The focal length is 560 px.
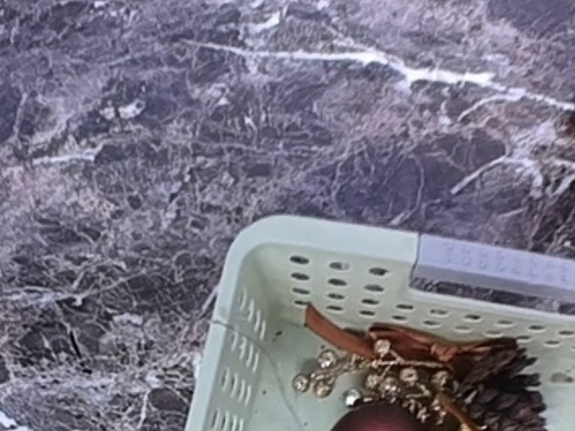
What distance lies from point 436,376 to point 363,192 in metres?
0.104

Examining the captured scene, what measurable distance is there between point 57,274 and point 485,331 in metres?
0.220

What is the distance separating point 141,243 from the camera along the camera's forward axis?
0.288m

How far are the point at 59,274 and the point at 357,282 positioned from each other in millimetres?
167

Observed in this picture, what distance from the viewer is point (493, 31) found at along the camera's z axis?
339 mm

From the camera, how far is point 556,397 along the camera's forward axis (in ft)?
0.785

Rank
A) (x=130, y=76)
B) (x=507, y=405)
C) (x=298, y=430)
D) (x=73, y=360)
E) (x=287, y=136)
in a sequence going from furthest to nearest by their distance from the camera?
(x=130, y=76) → (x=287, y=136) → (x=73, y=360) → (x=298, y=430) → (x=507, y=405)

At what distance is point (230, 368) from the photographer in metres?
0.192

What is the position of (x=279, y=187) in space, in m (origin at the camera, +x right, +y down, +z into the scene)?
(-0.004, -0.015, 0.298)

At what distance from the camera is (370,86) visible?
32.3 cm

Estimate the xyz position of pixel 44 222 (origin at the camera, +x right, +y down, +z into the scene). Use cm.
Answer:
(-13.9, 0.3, 29.7)

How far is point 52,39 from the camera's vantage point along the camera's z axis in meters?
0.360

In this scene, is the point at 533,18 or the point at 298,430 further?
the point at 533,18

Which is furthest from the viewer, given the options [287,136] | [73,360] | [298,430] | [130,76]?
[130,76]

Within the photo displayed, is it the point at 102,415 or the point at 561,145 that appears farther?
the point at 561,145

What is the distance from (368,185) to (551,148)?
114 mm

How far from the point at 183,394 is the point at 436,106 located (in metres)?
0.212

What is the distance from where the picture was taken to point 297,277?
0.215 metres

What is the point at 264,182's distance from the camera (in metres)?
0.299

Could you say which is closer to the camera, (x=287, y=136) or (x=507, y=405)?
(x=507, y=405)

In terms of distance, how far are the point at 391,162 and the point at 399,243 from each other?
118 millimetres

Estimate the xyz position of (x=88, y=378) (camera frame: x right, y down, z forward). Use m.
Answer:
(-0.099, 0.082, 0.258)

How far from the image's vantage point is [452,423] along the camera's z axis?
0.223m
